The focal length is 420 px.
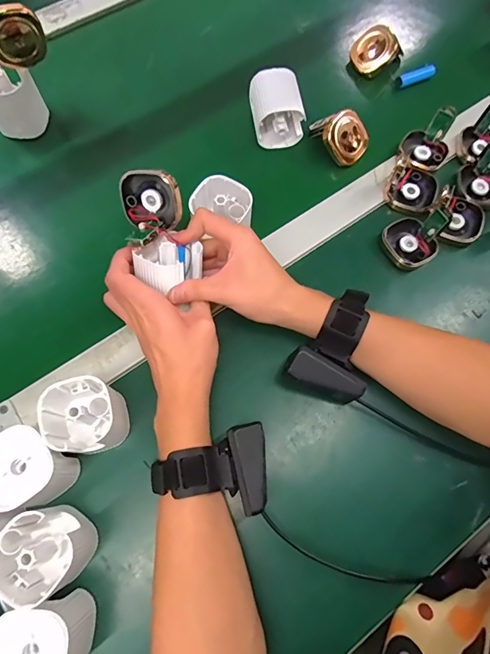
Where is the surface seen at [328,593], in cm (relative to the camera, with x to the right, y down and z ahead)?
(6.9, 22.2, 34.7)

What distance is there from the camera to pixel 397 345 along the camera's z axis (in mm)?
368

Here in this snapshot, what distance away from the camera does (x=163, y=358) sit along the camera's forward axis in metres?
0.35

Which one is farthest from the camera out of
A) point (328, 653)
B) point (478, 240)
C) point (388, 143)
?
point (388, 143)

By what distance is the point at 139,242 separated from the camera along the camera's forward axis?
14.10 inches

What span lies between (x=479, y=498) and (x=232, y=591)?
0.24 metres

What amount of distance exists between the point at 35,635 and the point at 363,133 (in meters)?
0.56

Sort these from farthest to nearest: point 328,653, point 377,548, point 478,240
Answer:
point 478,240 > point 377,548 > point 328,653

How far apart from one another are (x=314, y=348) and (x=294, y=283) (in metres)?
0.06

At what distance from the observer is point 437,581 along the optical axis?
0.37m

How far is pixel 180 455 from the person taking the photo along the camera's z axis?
0.32 metres

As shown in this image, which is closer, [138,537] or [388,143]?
[138,537]

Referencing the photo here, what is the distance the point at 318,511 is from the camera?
1.192ft

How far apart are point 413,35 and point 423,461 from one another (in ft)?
1.84

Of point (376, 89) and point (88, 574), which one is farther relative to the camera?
point (376, 89)

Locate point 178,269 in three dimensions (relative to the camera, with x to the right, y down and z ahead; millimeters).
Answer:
(-57, -48, 355)

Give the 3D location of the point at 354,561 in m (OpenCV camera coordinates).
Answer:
(0.092, 0.197, 0.351)

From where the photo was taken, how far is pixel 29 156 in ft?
1.58

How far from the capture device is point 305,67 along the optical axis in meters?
0.53

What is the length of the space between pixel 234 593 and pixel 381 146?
1.665ft

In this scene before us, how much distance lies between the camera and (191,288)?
35.9 centimetres

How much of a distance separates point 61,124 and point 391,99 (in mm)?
421

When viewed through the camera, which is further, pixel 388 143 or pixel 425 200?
pixel 388 143
